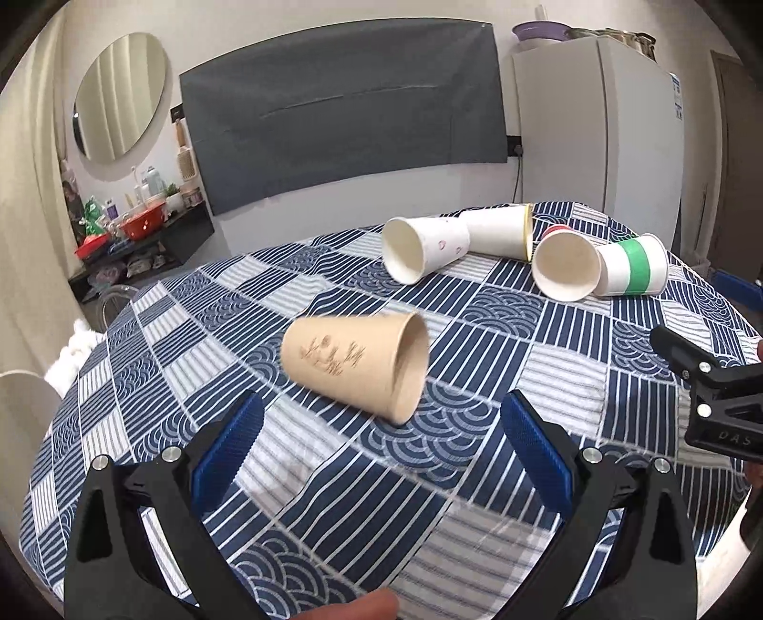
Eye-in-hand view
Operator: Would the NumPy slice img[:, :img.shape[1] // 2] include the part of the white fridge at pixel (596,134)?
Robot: no
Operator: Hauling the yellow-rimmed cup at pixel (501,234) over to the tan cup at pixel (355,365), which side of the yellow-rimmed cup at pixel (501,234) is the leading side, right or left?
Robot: left
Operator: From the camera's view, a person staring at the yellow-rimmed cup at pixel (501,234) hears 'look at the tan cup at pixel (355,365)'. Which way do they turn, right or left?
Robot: left
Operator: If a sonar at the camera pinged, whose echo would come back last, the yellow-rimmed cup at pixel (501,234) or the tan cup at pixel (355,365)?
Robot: the yellow-rimmed cup
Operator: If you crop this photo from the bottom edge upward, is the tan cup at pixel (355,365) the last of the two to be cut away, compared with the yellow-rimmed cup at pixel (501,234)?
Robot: no
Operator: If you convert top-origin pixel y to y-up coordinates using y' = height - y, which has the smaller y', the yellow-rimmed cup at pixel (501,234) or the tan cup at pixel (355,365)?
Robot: the tan cup
